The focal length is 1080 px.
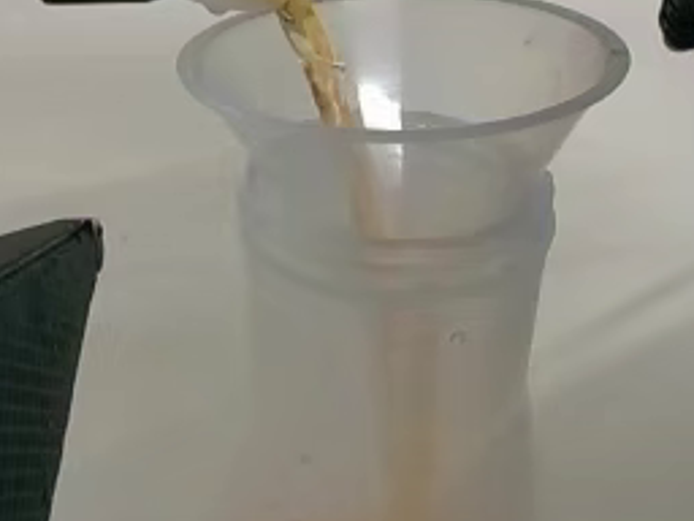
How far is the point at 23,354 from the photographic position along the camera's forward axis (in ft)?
0.263

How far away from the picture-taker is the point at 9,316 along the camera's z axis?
0.078 metres

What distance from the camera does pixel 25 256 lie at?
3.38 inches

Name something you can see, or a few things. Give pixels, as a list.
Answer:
- bottle [380, 465]
- orange liquid [315, 55]
- funnel [405, 77]

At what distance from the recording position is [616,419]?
0.284 meters

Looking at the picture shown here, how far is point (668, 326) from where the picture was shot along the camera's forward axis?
12.73 inches

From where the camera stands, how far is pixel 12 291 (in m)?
0.079

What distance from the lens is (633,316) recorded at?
32.7cm

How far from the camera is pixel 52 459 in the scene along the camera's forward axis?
8.7 cm
